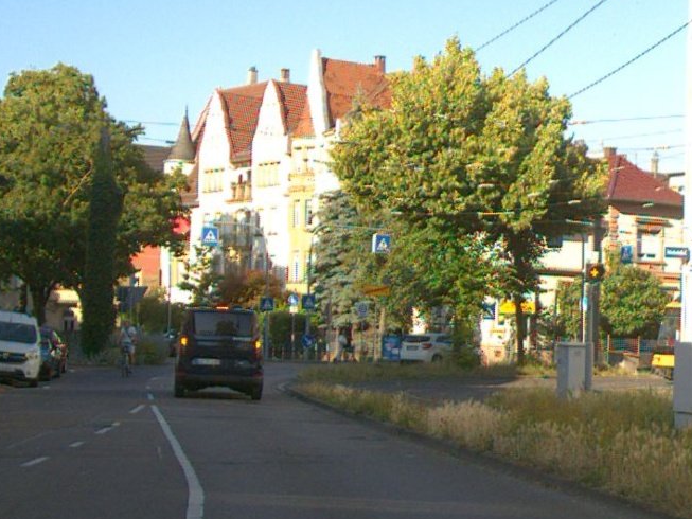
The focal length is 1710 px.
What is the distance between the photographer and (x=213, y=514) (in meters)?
14.9

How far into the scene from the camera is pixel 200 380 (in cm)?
3864

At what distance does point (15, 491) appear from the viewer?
1714 centimetres

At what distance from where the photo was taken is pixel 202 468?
65.9 feet

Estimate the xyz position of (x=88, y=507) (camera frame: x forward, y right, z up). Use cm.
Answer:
(1552, -227, -211)

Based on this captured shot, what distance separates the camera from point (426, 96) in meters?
63.5

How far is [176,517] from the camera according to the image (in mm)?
14594

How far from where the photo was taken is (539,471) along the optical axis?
1802cm

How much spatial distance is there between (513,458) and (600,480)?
3.75 m

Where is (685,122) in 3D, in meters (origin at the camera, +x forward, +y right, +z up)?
(48.48, 9.71, 3.78)

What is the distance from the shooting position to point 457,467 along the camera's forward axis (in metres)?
19.9

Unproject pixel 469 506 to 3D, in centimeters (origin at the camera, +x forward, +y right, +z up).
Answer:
(1525, 111, -211)

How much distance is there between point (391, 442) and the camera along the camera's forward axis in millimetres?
25445
